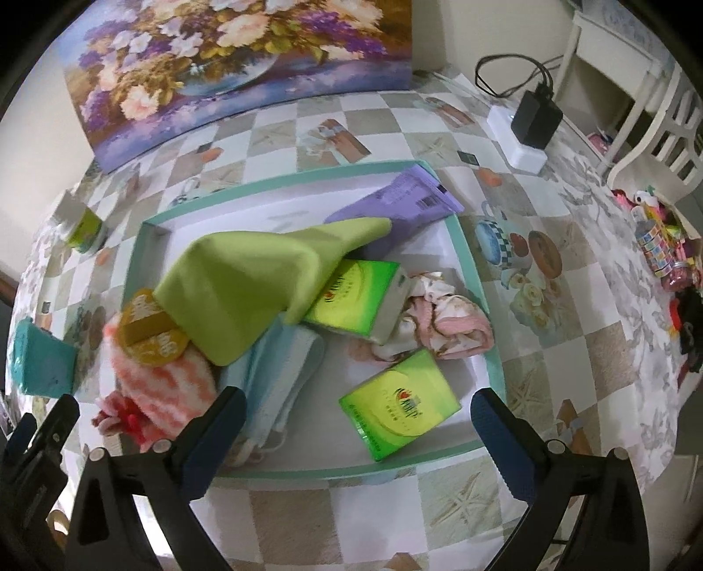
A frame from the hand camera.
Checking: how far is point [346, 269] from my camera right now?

169mm

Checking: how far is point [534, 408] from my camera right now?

170mm

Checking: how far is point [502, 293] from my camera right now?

202mm

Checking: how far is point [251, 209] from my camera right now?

232mm

